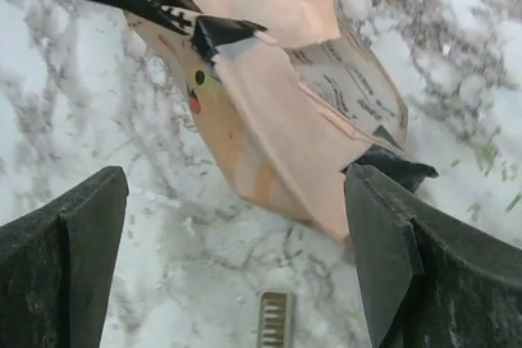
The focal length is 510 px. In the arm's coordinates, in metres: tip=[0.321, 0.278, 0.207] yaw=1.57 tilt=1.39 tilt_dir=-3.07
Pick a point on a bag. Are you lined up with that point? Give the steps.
Bag: pixel (291, 100)
Going straight down, the gripper lands at: (358, 279)
Gap right in the image ~ 0.007 m, after correcting for the viewing angle (in raw pixels, the point is left of the landing spot)
Gap up in the image ~ 0.045 m
Image right, in the arm's axes = (cos(yaw), sin(yaw)) = (cos(1.57), sin(1.57)) = (0.001, 1.000)
Image up, in the arm's axes = (-sin(yaw), cos(yaw)) = (-1.000, 0.001)
Move = gap right * image right + gap up * image up = 0.007 * (0.001, 1.000) + 0.045 * (-1.000, 0.001) = (-0.045, 0.007) m
Target = tip + move = (0.321, 0.278) + (-0.045, 0.007) = (0.276, 0.285) m
Distance to move = sqrt((-0.045)**2 + 0.007**2) = 0.046 m
Lined up (within 0.02 m)? 0.046 >= 0.02, so no
